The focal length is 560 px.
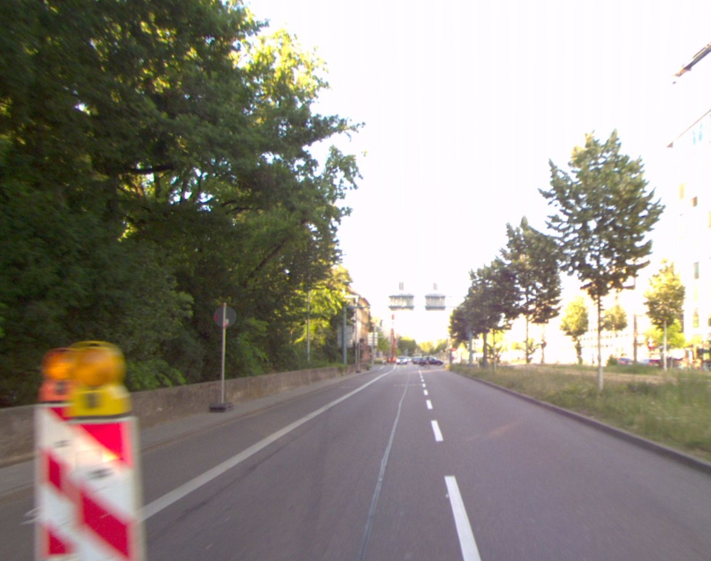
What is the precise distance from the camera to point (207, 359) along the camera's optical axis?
19.7m

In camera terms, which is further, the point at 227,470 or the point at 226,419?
the point at 226,419

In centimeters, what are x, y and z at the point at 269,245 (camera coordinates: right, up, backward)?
(-311, 127, -2440)

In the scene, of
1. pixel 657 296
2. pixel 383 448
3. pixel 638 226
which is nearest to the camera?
pixel 383 448

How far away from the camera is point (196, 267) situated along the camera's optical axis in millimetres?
19866

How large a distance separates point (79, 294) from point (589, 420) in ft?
32.7

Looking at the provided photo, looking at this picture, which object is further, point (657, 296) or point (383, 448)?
point (657, 296)

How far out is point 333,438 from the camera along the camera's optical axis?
11.4 metres

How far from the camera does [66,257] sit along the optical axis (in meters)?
11.1

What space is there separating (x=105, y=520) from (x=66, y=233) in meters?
9.35

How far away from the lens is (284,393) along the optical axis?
959 inches

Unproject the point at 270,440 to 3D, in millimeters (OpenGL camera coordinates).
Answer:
(-1601, -3266, -11596)

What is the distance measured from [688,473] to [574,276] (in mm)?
9025

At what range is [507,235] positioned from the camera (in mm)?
24917

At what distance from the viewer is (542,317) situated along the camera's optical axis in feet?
78.2

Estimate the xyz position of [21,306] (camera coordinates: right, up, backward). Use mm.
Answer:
(-5556, -576, -11311)

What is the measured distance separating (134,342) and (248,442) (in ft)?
11.0

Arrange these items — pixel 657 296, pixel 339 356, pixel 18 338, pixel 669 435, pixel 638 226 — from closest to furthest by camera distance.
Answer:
1. pixel 669 435
2. pixel 18 338
3. pixel 638 226
4. pixel 657 296
5. pixel 339 356

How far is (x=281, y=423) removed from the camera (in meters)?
14.5

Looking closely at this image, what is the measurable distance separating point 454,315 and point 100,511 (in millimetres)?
53299

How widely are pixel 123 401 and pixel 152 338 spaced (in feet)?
7.45

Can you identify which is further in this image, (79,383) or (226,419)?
(226,419)

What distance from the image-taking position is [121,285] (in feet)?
38.2
